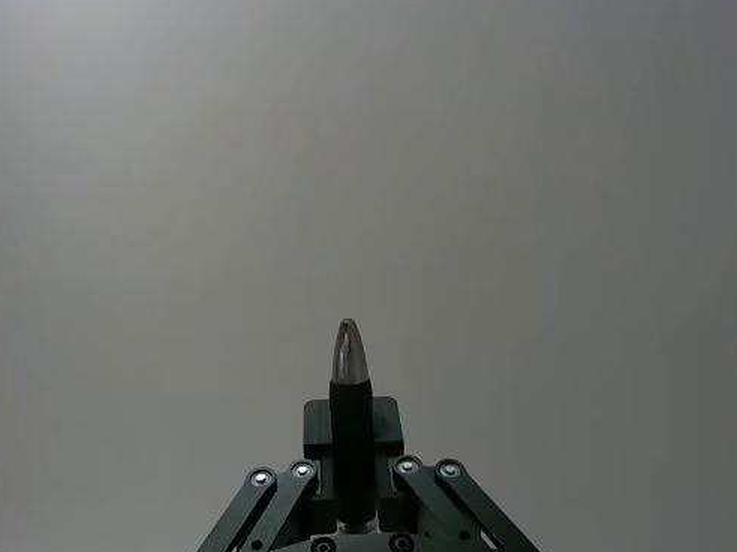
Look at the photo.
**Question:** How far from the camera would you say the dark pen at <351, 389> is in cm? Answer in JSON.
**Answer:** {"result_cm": 15.2}

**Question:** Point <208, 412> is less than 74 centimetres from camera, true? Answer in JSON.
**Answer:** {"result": true}

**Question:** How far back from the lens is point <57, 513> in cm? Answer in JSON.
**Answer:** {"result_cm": 67.6}

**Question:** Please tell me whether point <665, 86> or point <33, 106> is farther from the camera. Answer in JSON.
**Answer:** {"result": "point <33, 106>"}

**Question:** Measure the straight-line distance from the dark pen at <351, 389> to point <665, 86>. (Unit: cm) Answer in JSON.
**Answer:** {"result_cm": 22.2}

